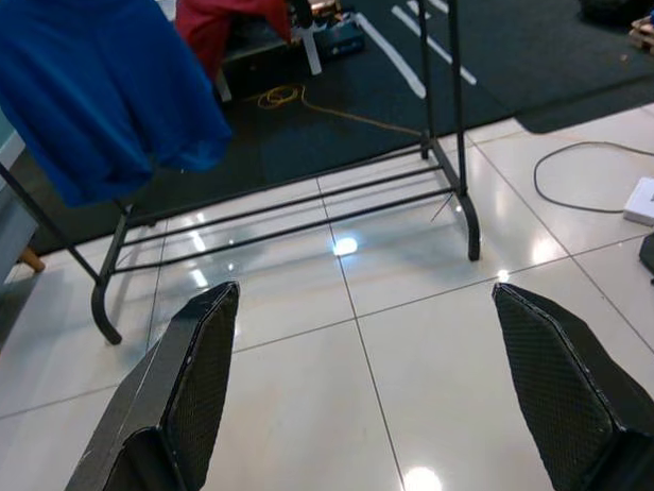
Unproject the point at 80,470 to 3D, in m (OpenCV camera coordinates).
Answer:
(-0.036, 0.033, 0.063)

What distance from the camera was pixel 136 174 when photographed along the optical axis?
88.8cm

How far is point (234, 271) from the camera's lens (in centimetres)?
120.2

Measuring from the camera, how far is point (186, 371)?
2.97 inches

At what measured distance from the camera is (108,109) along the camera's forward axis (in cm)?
82.0

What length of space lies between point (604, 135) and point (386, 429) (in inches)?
41.63

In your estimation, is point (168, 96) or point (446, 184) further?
point (446, 184)

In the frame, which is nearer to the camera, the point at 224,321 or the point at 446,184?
the point at 224,321

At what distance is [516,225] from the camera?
108.3 cm

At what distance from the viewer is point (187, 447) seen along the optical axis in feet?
0.246

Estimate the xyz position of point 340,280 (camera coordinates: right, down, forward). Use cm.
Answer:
(3.3, 8.6, 109.0)

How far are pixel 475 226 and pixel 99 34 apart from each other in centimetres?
87.0

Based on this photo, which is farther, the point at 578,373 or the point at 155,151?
the point at 155,151

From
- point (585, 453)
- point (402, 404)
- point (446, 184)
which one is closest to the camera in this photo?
point (585, 453)

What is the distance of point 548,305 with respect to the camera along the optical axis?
94 millimetres

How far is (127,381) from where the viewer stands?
0.255ft

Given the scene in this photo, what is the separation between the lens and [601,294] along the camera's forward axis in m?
0.899

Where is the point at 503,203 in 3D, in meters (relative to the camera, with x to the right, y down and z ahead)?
(0.474, -0.114, 1.149)

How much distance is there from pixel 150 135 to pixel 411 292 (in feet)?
2.200

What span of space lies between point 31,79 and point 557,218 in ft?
3.790

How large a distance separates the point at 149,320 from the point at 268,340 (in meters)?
0.359

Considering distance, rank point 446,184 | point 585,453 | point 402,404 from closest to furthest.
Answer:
1. point 585,453
2. point 402,404
3. point 446,184
